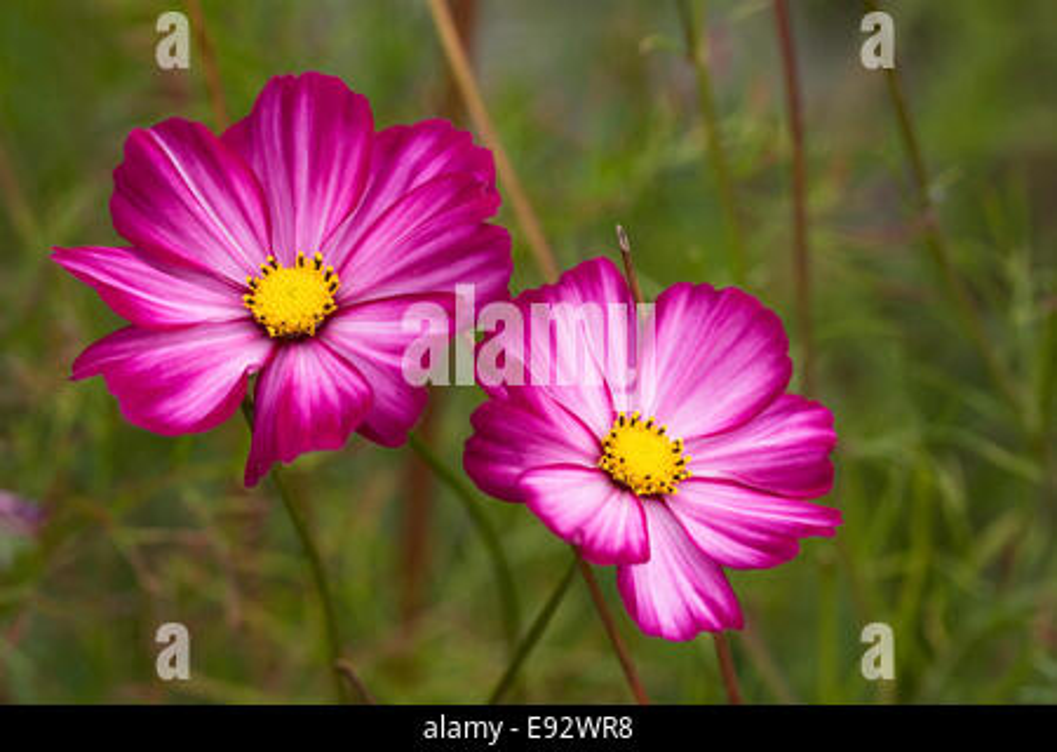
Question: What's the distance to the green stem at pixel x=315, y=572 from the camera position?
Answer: Approximately 296mm.

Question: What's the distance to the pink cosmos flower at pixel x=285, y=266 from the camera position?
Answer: Approximately 304mm.

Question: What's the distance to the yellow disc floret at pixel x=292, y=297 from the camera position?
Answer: Approximately 291mm.

